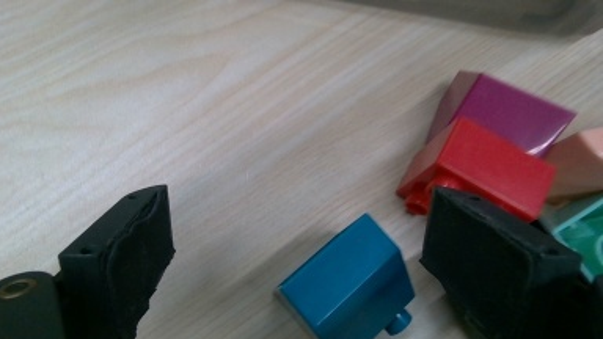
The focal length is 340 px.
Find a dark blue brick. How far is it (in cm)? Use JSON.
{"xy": [349, 289], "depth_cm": 9.4}
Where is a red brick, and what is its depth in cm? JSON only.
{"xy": [479, 165], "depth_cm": 9.9}
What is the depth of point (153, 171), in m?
0.13
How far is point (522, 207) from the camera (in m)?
0.10
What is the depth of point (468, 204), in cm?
7.9
